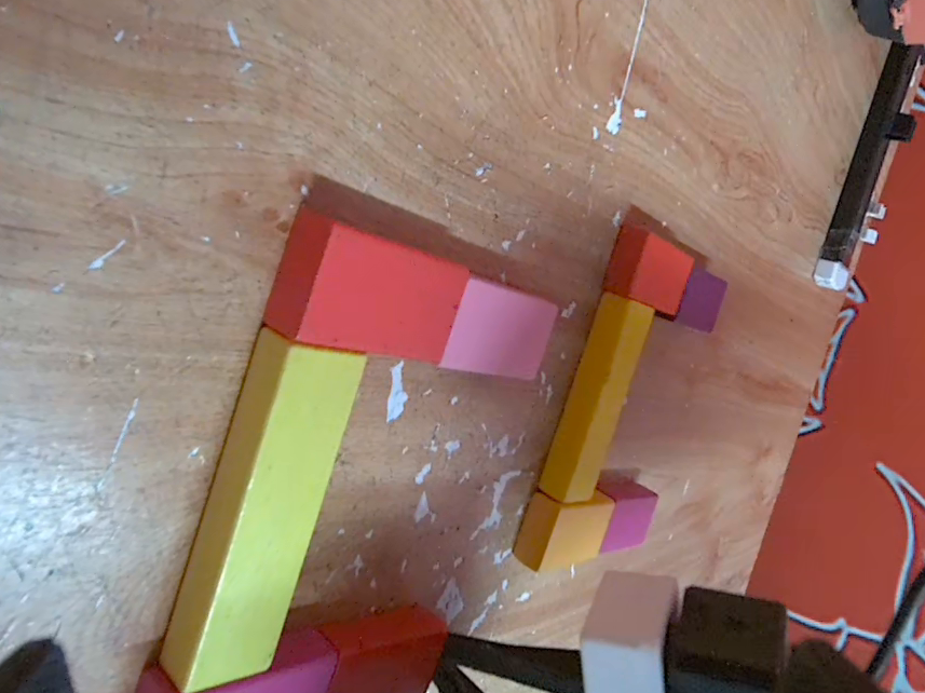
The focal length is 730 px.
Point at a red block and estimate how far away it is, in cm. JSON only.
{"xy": [370, 297], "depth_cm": 19.5}
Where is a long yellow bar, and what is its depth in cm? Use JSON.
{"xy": [298, 386], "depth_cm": 18.7}
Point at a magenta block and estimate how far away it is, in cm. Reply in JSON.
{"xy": [708, 293], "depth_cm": 38.4}
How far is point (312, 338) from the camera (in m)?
0.18
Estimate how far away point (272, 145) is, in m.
0.18
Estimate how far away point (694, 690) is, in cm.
19.3
